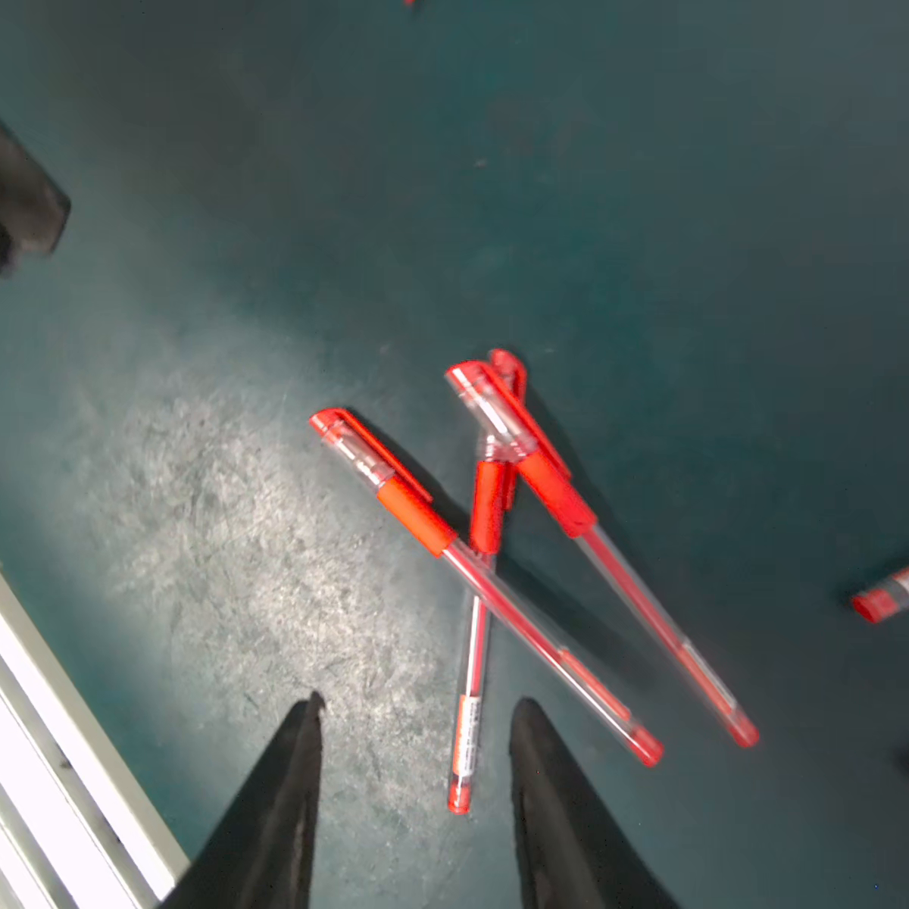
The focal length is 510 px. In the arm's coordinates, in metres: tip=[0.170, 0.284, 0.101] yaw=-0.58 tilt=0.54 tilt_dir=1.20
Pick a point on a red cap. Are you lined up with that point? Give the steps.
Red cap: pixel (875, 604)
Where the gripper would land: (436, 612)
Offset right in the picture ≈ 0.142 m
Offset up in the picture ≈ 0.008 m
Picture right, in the arm's axes = (cos(yaw), sin(yaw)) = (cos(-0.58), sin(-0.58)) = (0.836, -0.548)
Picture up, in the arm's axes = (-sin(yaw), cos(yaw)) = (0.548, 0.836)
Move = offset right × picture right + offset up × picture up = 0.142 × (0.836, -0.548) + 0.008 × (0.548, 0.836) = (0.123, -0.071) m
Target = tip + move = (0.170, 0.284) + (0.123, -0.071) = (0.293, 0.213) m
Distance to move = √(0.123² + (-0.071)²) = 0.142 m
Lined up (within 0.02 m)? 0.142 ≥ 0.02, so no
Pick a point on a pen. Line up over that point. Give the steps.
Pen: pixel (350, 440)
Where the gripper would land: (436, 612)
Offset right in the picture ≈ -0.031 m
Offset up in the picture ≈ 0.058 m
Picture right, in the arm's axes = (cos(yaw), sin(yaw)) = (cos(-0.58), sin(-0.58)) = (0.836, -0.548)
Picture up, in the arm's axes = (-sin(yaw), cos(yaw)) = (0.548, 0.836)
Move = offset right × picture right + offset up × picture up = -0.031 × (0.836, -0.548) + 0.058 × (0.548, 0.836) = (0.006, 0.065) m
Target = tip + move = (0.170, 0.284) + (0.006, 0.065) = (0.176, 0.349) m
Distance to move = √(0.006² + 0.065²) = 0.065 m
Lined up before moving (within 0.02 m)? 0.065 ≥ 0.02, so no
